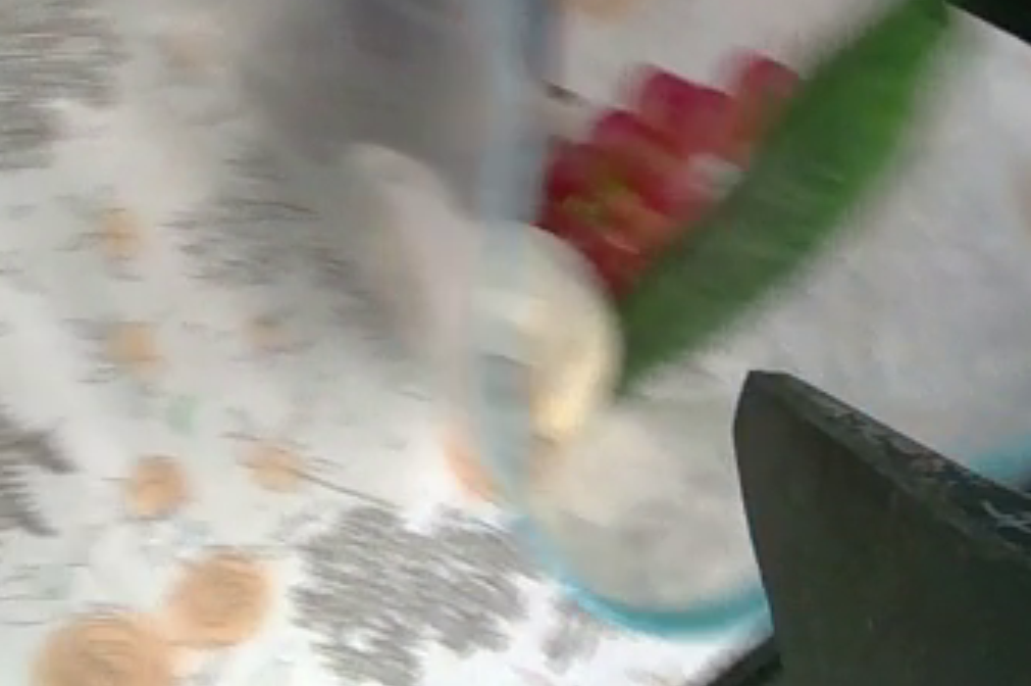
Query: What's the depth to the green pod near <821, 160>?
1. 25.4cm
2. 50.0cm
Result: 1. 25.4cm
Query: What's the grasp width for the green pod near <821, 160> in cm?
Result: 2.2cm
